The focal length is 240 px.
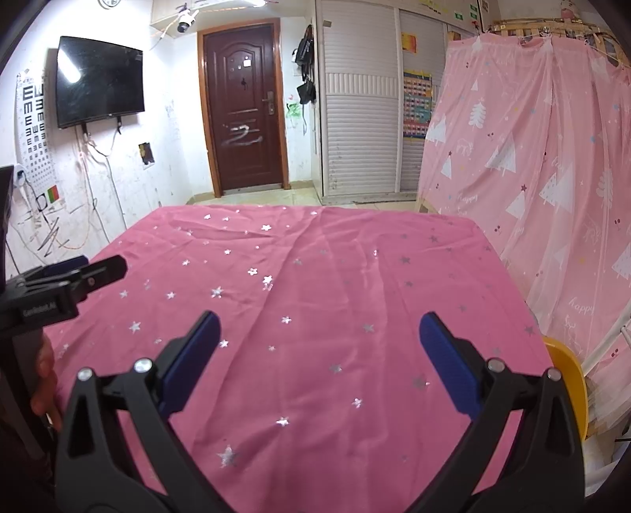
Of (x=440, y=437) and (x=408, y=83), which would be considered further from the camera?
(x=408, y=83)

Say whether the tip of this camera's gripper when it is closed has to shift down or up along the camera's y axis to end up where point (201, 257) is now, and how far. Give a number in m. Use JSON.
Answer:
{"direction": "up", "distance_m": 0.026}

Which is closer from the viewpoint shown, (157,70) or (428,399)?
(428,399)

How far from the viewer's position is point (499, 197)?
3.288 feet

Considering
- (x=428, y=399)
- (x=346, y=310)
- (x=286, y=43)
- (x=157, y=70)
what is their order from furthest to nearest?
(x=286, y=43), (x=157, y=70), (x=346, y=310), (x=428, y=399)

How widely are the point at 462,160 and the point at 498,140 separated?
30.2cm

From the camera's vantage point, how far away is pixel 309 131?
2285 millimetres

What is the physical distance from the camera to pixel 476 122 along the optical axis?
3.486ft

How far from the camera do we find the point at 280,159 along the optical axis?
8.550ft

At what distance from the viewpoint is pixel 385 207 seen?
217.3cm

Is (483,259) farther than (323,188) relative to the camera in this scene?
No

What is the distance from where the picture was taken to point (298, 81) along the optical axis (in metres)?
2.105

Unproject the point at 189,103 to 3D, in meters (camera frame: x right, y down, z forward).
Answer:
(-1.429, -1.577, 2.016)

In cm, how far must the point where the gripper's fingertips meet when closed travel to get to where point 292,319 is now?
6.2

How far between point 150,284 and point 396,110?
226.1cm

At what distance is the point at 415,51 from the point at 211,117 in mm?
2226

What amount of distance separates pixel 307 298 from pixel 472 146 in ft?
4.761

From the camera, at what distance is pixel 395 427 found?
10.5 centimetres

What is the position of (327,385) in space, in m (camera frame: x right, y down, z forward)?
(0.005, 0.085, 0.134)

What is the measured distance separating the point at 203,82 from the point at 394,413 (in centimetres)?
291.7

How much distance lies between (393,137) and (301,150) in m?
1.039

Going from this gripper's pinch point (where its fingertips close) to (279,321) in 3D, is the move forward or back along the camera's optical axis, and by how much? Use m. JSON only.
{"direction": "forward", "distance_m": 0.052}

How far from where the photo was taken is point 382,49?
1.530m

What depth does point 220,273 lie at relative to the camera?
0.767 feet

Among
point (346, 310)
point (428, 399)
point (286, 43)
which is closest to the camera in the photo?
point (428, 399)

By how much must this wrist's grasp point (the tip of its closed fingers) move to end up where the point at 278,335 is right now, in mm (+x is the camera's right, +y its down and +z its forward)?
(-32, 27, 40)

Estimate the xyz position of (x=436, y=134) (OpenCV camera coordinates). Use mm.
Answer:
(810, -797, 1427)
